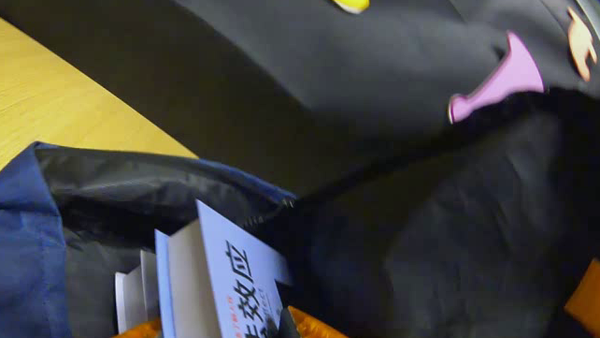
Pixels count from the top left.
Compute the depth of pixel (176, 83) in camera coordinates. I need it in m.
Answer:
0.381
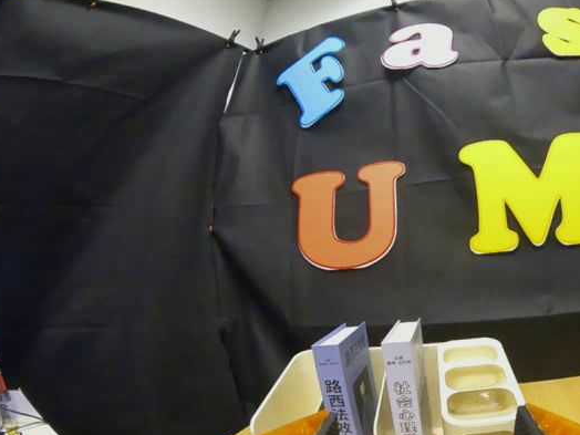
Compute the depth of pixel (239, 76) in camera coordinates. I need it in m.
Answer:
1.190
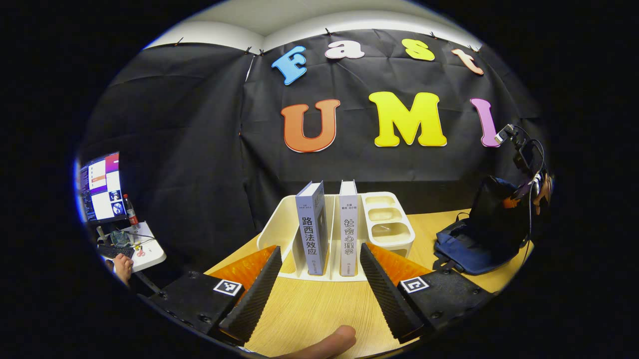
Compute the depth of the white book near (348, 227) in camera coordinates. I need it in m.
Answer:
0.291
